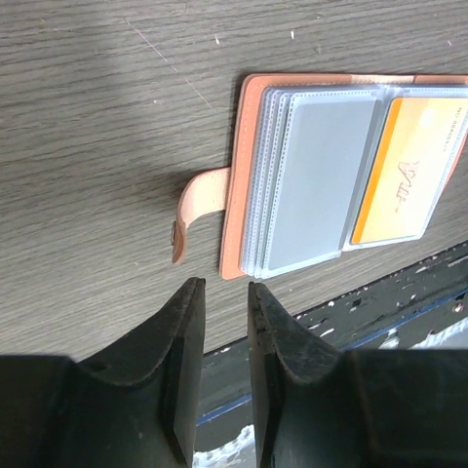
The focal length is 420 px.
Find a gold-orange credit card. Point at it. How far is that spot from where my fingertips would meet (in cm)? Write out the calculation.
Where the fingertips would meet: pixel (224, 287), depth ≈ 14.9 cm
Gold-orange credit card: pixel (418, 148), depth ≈ 22.7 cm
Ahead = object depth - fingertip depth = 22.7 - 14.9 = 7.8 cm
Right of the fingertips ≈ 10.4 cm
Down from the fingertips ≈ -6.6 cm
Total distance = √(ahead² + right² + down²) = √(7.8² + 10.4² + (-6.6)²) = 14.6 cm
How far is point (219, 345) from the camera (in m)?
0.259
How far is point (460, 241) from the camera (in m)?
0.335
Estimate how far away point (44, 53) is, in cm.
13.5
